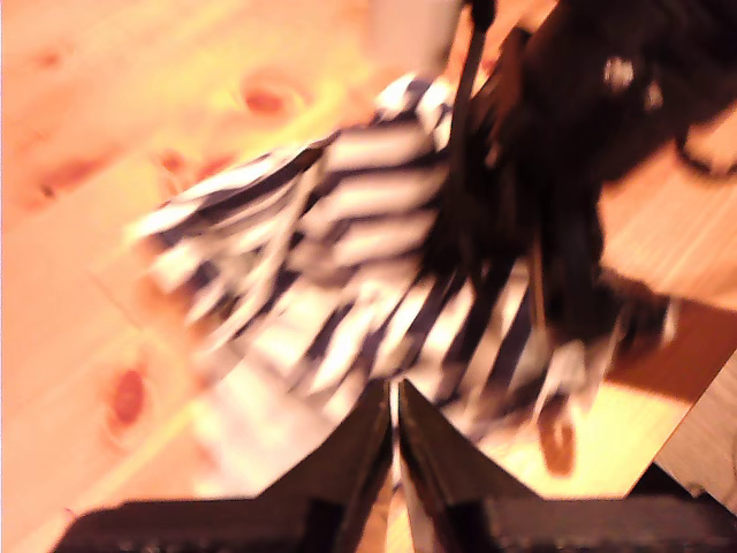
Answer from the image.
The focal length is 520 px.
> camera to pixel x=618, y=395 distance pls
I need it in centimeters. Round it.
27 cm
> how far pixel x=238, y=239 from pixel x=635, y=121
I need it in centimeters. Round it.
20 cm
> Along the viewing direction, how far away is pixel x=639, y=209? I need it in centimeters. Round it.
32 cm
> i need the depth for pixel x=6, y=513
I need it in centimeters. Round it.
24 cm
